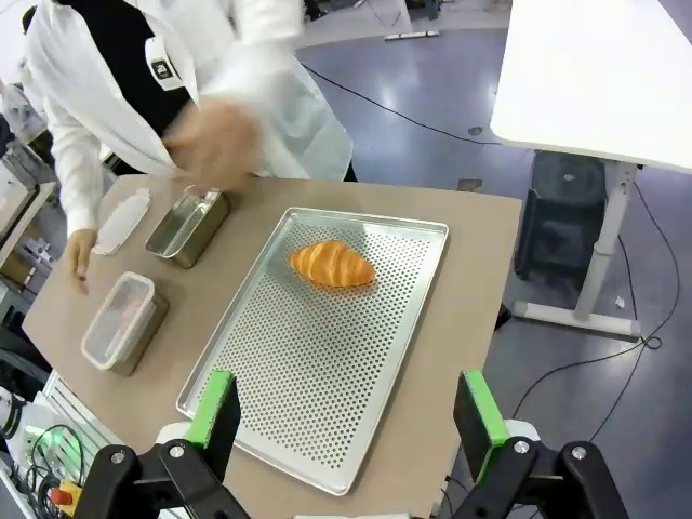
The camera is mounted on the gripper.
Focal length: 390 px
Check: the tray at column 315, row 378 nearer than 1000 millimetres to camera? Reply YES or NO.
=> YES
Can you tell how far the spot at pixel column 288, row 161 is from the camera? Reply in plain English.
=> The z-distance from the camera to the spot at pixel column 288, row 161 is 821 millimetres.
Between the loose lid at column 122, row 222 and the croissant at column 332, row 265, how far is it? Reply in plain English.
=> The 3D distance between the croissant at column 332, row 265 and the loose lid at column 122, row 222 comes to 696 millimetres.
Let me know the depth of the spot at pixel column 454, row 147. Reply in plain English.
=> The distance from the camera to the spot at pixel column 454, row 147 is 1963 millimetres.
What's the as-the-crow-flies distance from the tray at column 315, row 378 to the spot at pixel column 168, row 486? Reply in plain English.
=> The segment joining the tray at column 315, row 378 and the spot at pixel column 168, row 486 has a length of 443 millimetres.
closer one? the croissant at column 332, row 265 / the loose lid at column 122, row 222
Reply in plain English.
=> Measured from the camera, the closer of the croissant at column 332, row 265 and the loose lid at column 122, row 222 is the croissant.
